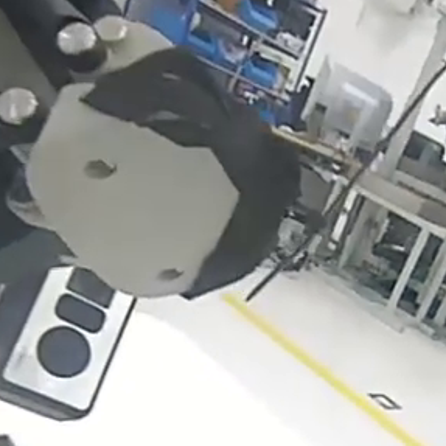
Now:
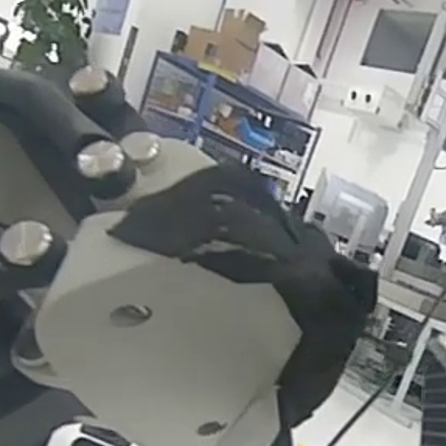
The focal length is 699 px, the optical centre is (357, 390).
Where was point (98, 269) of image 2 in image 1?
[73, 130]
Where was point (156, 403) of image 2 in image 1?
[124, 248]
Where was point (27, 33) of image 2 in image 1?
out of view
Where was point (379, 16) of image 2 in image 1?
out of view
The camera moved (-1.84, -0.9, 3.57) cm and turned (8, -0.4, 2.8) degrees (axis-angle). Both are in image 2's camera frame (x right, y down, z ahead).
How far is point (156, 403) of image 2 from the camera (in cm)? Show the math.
Same point in image 1: (124, 248)
Lens distortion: small
Corrected for the turn = (124, 248) rotated by (-8, 0.4, -2.8) degrees = (129, 359)
Disparity in y = 359 − 403 = -44 px
Pixels from centre = 359 − 390 = -31 px
Depth = (focal length × move down − pixels from centre × move ahead) ÷ disparity = (699 × (-0.9) − (-31) × 3.57) ÷ (-44) = (-629.1 − (-110.67)) ÷ (-44) = -518.43 ÷ (-44) = 11.8 cm
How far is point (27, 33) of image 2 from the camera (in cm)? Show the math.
Same point in image 1: out of view, so can't triangulate
Estimated depth ≈ 529.2 cm
